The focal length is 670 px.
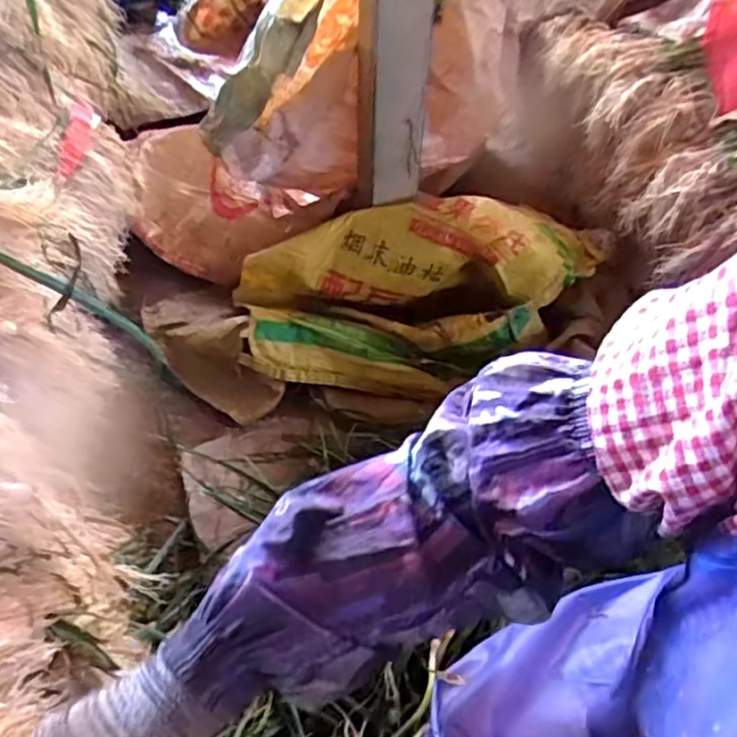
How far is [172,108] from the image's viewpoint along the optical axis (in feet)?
5.30

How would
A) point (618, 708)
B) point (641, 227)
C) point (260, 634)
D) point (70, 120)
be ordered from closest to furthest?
point (260, 634) < point (618, 708) < point (70, 120) < point (641, 227)

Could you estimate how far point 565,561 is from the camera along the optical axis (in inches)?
14.81

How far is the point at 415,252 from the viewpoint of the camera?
3.527 ft

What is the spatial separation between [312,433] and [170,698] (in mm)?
724

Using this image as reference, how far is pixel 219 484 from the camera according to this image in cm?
92.8

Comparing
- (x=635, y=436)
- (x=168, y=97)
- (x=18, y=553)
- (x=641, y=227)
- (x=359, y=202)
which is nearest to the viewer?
(x=635, y=436)

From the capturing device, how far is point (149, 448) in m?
1.01

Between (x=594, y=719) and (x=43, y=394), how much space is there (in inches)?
31.49

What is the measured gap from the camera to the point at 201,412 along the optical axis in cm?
106.7

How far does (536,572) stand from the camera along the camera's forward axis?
1.250ft

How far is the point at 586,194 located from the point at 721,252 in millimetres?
401

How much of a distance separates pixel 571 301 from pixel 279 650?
97.6 cm

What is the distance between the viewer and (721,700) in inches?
10.18

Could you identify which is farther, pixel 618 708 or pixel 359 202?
pixel 359 202

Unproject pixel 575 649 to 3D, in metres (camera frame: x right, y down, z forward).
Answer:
(0.145, 0.196, 0.470)

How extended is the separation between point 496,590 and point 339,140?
0.86m

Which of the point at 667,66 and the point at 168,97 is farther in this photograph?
the point at 168,97

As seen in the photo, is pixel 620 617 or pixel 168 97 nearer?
pixel 620 617

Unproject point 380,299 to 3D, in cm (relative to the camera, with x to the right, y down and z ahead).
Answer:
(2.0, -11.7, 113.2)

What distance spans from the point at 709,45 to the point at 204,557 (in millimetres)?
1260

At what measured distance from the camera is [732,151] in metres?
1.15

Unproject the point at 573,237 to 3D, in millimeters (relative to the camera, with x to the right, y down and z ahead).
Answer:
(367, -234, 1203)
